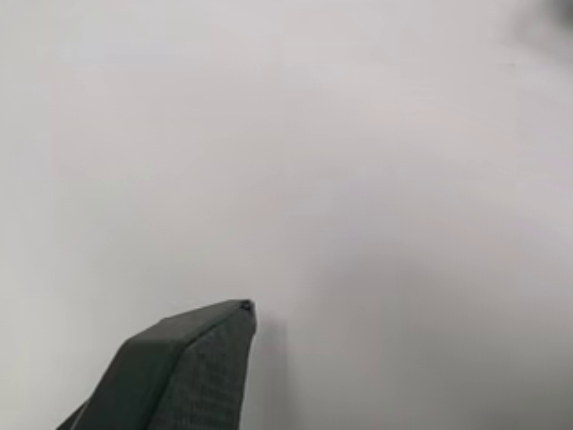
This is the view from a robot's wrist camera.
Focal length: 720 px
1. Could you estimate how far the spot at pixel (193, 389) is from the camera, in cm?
7.9 centimeters
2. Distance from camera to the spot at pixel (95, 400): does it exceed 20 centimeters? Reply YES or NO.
NO
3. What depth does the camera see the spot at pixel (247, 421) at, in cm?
10.0 centimeters
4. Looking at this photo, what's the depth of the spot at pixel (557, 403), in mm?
92 millimeters
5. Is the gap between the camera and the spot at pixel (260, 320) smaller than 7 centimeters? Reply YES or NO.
NO
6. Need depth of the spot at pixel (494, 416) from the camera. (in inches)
3.7 inches
